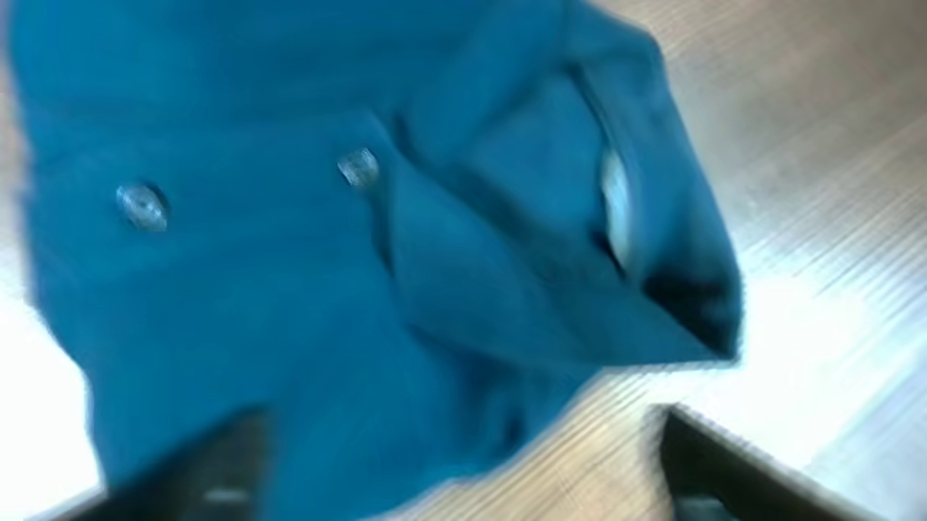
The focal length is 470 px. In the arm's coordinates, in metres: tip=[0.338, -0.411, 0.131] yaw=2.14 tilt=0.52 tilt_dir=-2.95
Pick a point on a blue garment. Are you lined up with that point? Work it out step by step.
Blue garment: pixel (400, 311)
Going straight down, the gripper lands at: (403, 336)
Offset right in the image ≈ -0.002 m
Offset up in the image ≈ 0.012 m
Image right, in the arm's axes = (cos(yaw), sin(yaw)) = (cos(2.14), sin(2.14)) = (-0.539, 0.842)
Image up, in the arm's axes = (-sin(yaw), cos(yaw)) = (-0.842, -0.539)
Move = offset right * image right + offset up * image up = -0.002 * (-0.539, 0.842) + 0.012 * (-0.842, -0.539) = (-0.009, -0.008) m
Target = tip + move = (0.338, -0.411) + (-0.009, -0.008) = (0.329, -0.419) m
Distance to move = sqrt((-0.009)^2 + (-0.008)^2) = 0.012 m
Lined up (within 0.02 m)? 0.012 < 0.02, so yes
